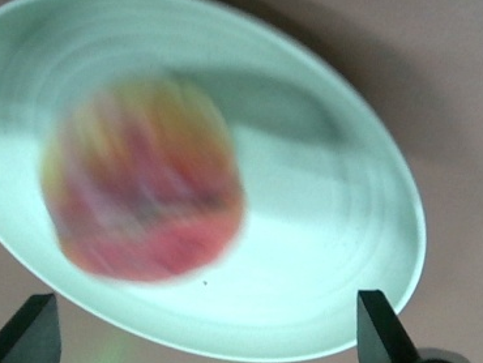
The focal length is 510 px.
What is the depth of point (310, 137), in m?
0.208
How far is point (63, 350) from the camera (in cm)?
41.6
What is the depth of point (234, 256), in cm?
26.7
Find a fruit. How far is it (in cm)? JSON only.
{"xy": [145, 183], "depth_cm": 20.8}
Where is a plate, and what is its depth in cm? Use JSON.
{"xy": [330, 196], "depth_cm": 22.3}
